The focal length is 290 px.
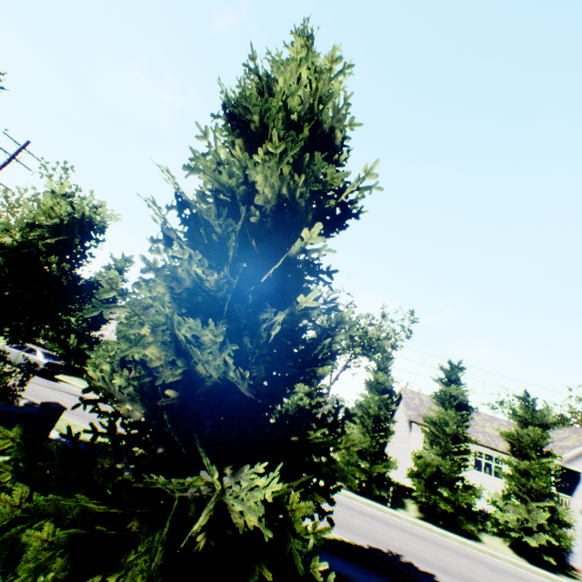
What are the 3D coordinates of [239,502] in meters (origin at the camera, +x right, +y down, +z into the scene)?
(-0.55, 2.26, 3.12)

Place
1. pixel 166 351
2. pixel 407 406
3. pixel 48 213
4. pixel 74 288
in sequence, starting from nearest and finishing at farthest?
pixel 166 351 < pixel 48 213 < pixel 74 288 < pixel 407 406

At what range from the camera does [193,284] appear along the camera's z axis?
4402 mm

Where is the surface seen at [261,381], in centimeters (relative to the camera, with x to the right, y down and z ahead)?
(-45, 137, 442)

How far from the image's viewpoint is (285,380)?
5.06 meters

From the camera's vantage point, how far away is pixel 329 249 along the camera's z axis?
4.37m

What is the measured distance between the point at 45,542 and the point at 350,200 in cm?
604

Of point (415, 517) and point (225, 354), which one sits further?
point (415, 517)

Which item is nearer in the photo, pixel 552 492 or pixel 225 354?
pixel 225 354

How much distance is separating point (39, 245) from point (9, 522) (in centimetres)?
556

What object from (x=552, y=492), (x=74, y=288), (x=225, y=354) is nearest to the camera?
(x=225, y=354)

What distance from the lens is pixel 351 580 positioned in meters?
6.17

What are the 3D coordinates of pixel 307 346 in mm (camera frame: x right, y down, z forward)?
(269, 879, 4648)

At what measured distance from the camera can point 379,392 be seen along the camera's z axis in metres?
23.2

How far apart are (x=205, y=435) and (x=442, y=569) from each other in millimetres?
11007

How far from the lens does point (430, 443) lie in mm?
22625

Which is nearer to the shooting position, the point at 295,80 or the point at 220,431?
the point at 220,431

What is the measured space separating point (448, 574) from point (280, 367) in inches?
442

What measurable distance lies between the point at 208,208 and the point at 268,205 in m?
0.96

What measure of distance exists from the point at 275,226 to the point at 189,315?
6.74 feet

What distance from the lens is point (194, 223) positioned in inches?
209

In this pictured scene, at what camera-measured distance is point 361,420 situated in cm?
2233

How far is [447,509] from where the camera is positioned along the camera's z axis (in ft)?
61.1
